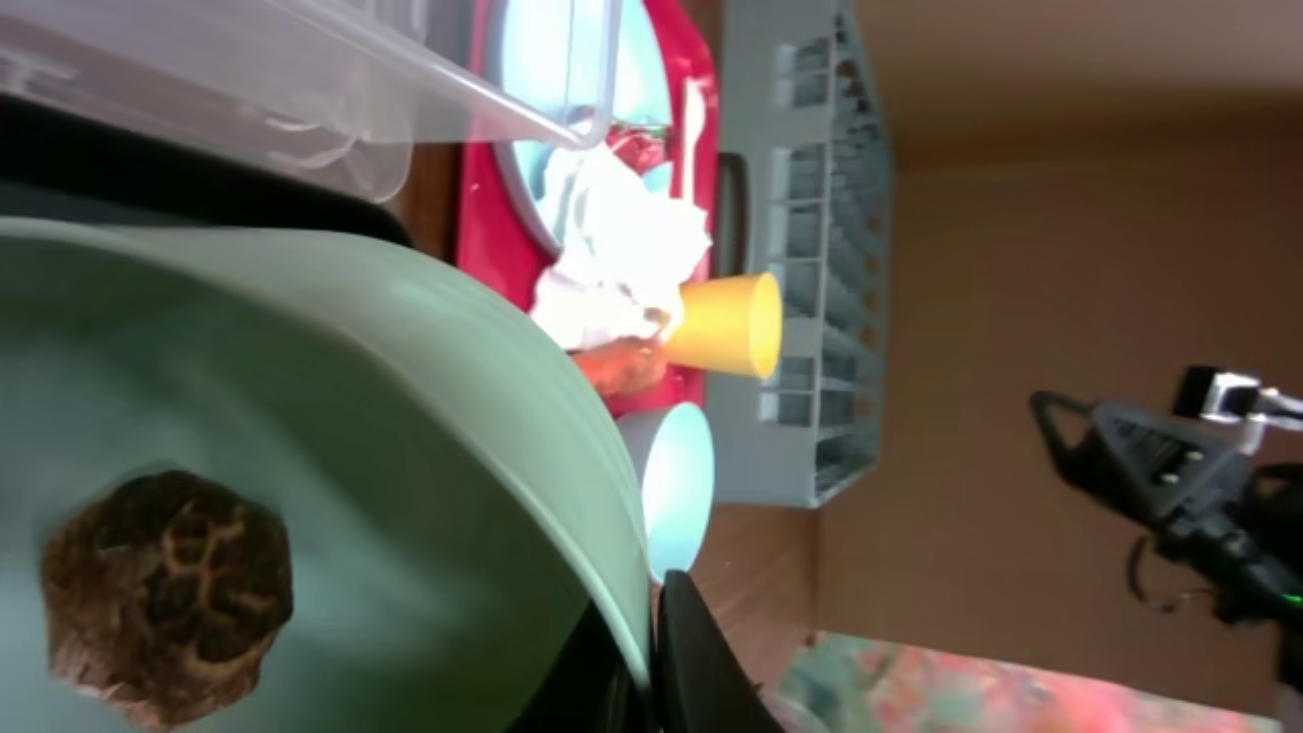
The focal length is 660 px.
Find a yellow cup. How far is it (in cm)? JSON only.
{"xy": [725, 339], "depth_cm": 44.9}
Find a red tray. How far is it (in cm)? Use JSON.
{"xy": [503, 261], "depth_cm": 33.5}
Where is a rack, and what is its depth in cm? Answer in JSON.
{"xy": [795, 420], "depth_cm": 57.3}
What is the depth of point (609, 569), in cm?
7.3
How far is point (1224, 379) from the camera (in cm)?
46.7
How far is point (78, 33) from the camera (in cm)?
16.8
